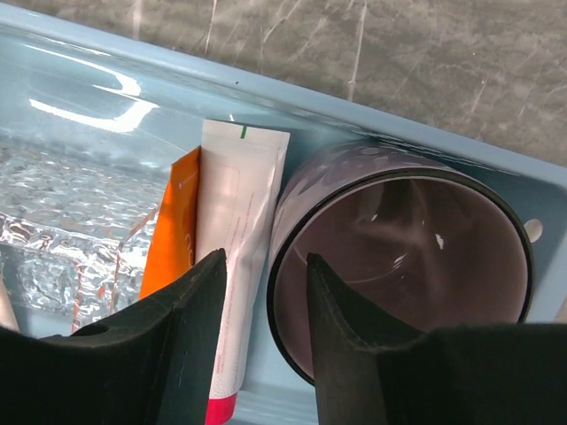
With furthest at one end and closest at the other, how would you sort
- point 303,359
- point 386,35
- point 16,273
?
point 16,273, point 386,35, point 303,359

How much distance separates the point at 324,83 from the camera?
19.2 cm

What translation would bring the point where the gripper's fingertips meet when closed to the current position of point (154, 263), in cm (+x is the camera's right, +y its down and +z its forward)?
(-5.1, 0.5, 2.5)

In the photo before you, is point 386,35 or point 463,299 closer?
point 463,299

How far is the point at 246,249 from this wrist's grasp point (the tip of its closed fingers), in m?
0.04

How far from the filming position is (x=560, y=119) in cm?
19.9

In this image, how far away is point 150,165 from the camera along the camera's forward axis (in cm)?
19.9

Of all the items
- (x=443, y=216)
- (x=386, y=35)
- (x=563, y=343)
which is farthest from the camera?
(x=386, y=35)

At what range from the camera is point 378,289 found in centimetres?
20.2

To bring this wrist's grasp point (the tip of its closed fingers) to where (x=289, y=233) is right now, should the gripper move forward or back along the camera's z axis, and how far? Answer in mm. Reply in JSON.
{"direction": "back", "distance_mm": 30}

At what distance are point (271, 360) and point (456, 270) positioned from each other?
128 millimetres

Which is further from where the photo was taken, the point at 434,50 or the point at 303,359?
the point at 434,50

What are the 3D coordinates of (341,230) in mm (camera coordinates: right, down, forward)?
(30, 9, 201)

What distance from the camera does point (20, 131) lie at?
0.19 metres

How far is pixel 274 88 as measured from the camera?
0.383 feet

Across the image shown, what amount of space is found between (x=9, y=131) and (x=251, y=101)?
0.12 metres

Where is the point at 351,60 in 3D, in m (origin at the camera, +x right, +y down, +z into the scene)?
(0.033, -0.075, 0.189)

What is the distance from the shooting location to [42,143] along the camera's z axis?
0.19m

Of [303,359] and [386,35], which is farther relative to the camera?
[386,35]

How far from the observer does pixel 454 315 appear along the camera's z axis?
0.514 feet

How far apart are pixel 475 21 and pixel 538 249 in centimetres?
11.4

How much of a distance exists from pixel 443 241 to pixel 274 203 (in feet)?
0.26

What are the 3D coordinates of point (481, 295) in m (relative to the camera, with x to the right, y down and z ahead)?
(0.075, 0.031, 0.146)

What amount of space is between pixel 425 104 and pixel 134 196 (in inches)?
5.93

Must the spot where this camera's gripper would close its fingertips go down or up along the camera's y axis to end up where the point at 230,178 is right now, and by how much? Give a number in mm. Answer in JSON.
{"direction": "up", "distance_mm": 34}

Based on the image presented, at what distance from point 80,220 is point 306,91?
0.09 m

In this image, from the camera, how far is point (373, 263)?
206 millimetres
